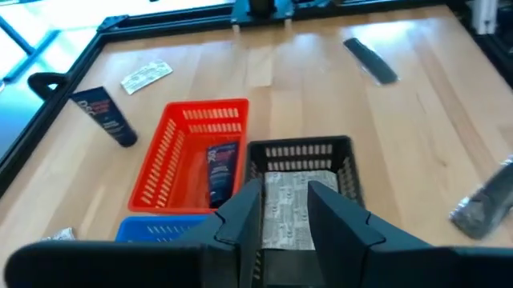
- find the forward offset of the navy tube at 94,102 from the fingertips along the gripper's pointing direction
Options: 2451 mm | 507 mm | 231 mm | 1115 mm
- 231 mm
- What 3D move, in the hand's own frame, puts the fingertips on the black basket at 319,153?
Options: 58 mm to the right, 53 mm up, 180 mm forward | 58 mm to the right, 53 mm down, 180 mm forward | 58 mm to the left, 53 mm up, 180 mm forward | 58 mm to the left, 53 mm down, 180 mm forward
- 58 mm to the right, 53 mm down, 180 mm forward
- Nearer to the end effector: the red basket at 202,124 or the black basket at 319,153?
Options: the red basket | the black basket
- the black basket
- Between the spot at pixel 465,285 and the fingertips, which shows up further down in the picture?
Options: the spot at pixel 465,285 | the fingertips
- the spot at pixel 465,285
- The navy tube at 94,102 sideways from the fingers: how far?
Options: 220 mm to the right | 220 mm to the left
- 220 mm to the left
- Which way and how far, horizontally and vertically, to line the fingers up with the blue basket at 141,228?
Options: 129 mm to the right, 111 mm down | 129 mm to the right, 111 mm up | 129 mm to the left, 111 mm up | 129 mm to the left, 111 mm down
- 129 mm to the left, 111 mm down
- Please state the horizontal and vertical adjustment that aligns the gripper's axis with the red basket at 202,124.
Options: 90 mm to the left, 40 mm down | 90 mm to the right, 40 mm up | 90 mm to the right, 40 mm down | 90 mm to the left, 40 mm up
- 90 mm to the left, 40 mm down
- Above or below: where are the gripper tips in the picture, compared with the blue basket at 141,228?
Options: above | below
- above
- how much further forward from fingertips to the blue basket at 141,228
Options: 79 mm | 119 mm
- 119 mm
